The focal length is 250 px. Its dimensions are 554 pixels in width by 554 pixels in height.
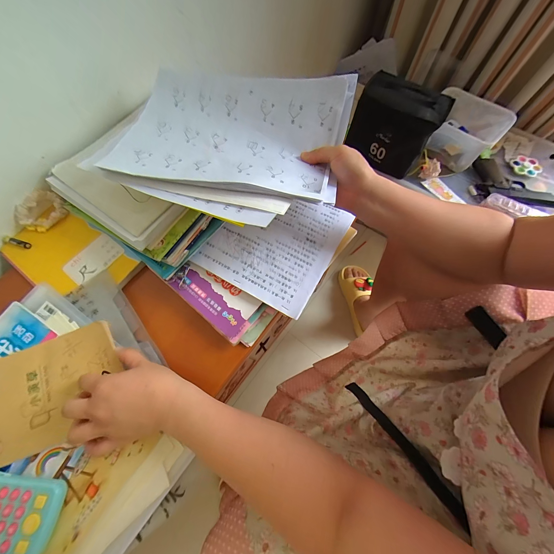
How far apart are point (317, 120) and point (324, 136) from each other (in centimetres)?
2.3

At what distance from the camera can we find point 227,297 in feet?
1.20

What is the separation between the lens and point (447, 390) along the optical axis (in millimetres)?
361

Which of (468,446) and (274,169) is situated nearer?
(468,446)

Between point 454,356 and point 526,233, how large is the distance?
220 mm

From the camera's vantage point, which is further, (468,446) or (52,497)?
(52,497)

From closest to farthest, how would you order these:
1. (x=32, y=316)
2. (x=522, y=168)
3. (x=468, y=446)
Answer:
1. (x=468, y=446)
2. (x=32, y=316)
3. (x=522, y=168)

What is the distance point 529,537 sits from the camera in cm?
16.3

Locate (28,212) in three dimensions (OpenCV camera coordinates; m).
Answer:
(-0.405, -0.106, 0.401)

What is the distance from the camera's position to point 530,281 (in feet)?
0.99

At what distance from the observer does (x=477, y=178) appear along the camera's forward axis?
0.69 meters

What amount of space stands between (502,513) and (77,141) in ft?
2.33

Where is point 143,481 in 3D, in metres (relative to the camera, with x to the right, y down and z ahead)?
(-0.155, 0.236, 0.283)

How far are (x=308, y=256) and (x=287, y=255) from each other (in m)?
0.03

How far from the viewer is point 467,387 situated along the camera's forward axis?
34.0 cm

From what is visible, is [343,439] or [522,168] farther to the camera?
[522,168]

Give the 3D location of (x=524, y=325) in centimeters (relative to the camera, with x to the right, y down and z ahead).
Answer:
(27.1, 5.3, 26.9)

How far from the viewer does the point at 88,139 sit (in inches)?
16.80

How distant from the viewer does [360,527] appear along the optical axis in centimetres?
19.5

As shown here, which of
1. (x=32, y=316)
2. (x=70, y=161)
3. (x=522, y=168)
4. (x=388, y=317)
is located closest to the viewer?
(x=32, y=316)

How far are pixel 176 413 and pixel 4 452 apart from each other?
23.8cm

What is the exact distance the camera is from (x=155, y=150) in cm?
33.9

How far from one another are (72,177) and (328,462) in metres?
0.52
